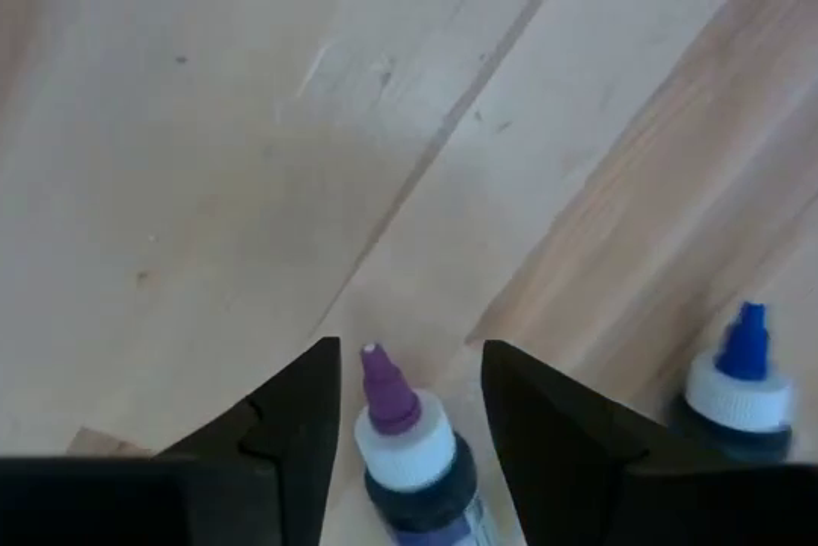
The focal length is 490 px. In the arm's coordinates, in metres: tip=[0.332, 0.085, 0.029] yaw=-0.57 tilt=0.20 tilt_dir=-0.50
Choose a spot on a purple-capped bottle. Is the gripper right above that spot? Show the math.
Purple-capped bottle: pixel (405, 455)
Where the gripper would land: (374, 290)
Offset right in the picture ≈ 0.003 m
Offset up in the picture ≈ -0.038 m
Picture right, in the arm's axes = (cos(yaw), sin(yaw)) = (cos(-0.57), sin(-0.57)) = (0.842, -0.540)
Picture up, in the arm's axes = (-sin(yaw), cos(yaw)) = (0.540, 0.842)
Move = offset right × picture right + offset up × picture up = 0.003 × (0.842, -0.540) + (-0.038) × (0.540, 0.842) = (-0.018, -0.034) m
New position = tip + move = (0.332, 0.085) + (-0.018, -0.034) = (0.314, 0.051) m
Distance to move = √((-0.018)² + (-0.034)²) = 0.038 m
Lined up (within 0.02 m)? 0.038 ≥ 0.02, so no
